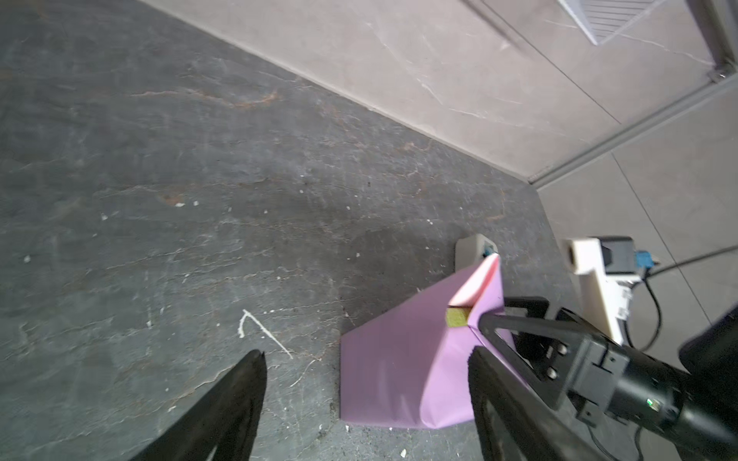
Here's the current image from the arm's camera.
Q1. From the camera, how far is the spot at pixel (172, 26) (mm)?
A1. 359mm.

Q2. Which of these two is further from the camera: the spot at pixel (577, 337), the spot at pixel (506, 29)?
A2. The spot at pixel (506, 29).

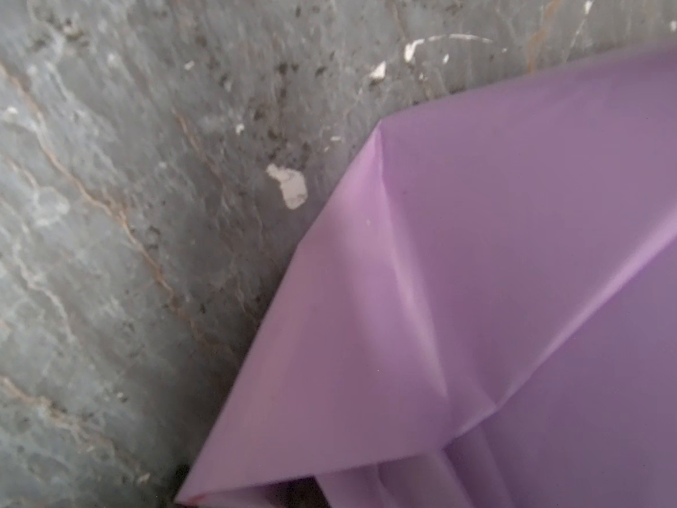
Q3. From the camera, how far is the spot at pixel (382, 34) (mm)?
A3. 107mm.

